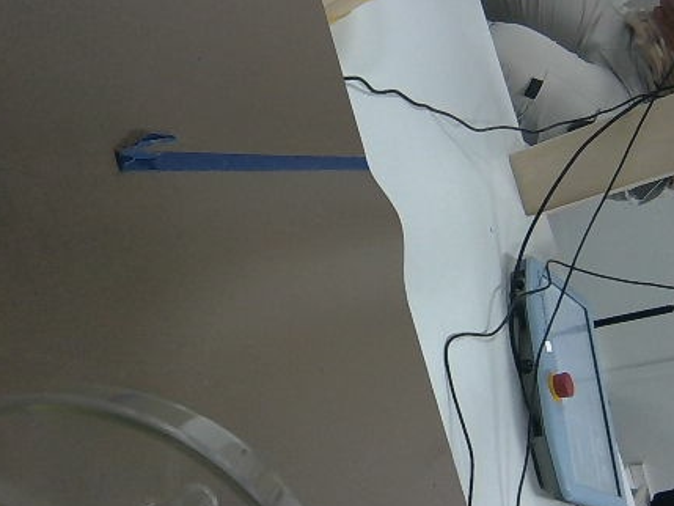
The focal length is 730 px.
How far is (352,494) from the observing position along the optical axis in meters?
0.392

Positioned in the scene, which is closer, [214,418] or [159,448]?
[159,448]

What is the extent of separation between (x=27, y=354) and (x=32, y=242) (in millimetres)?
43

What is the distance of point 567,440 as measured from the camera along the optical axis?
858 millimetres

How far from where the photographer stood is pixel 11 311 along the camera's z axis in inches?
10.17

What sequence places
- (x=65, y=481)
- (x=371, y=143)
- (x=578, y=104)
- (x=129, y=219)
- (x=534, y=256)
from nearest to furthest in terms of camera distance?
(x=65, y=481) → (x=129, y=219) → (x=371, y=143) → (x=534, y=256) → (x=578, y=104)

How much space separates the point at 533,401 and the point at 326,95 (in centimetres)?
51.5

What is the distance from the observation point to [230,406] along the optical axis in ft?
1.101

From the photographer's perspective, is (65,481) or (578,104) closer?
(65,481)

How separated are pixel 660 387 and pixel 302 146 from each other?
2.036 metres

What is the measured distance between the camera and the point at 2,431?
0.716ft

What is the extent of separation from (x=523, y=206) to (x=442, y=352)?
38.4 centimetres

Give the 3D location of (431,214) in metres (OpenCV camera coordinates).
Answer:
(0.104, -0.043, 0.818)

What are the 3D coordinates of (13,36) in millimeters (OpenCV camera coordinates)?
(-133, -89, 292)

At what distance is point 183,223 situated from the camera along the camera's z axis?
343 millimetres

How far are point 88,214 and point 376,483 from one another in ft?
0.730

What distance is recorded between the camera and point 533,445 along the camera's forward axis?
84.6 centimetres

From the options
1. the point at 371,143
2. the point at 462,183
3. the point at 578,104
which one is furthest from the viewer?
the point at 578,104

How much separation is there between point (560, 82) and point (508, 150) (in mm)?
245

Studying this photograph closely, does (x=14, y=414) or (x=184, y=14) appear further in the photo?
(x=184, y=14)

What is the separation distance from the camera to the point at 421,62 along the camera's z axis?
2.995ft

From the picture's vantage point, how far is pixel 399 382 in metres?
0.461

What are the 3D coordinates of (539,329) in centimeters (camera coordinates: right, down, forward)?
(23.9, 9.0, 88.4)
